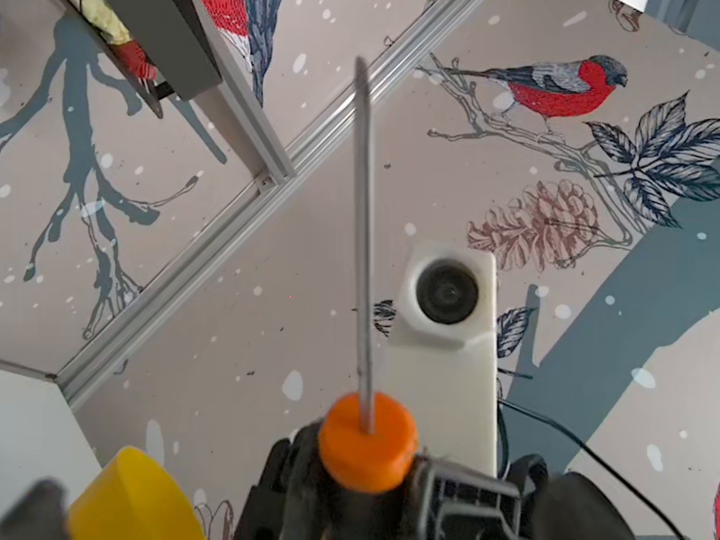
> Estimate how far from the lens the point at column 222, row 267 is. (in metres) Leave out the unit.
0.892
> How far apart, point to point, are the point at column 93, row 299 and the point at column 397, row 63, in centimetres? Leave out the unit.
55.1
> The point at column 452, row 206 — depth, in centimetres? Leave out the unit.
85.0
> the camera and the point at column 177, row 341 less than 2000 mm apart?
Yes
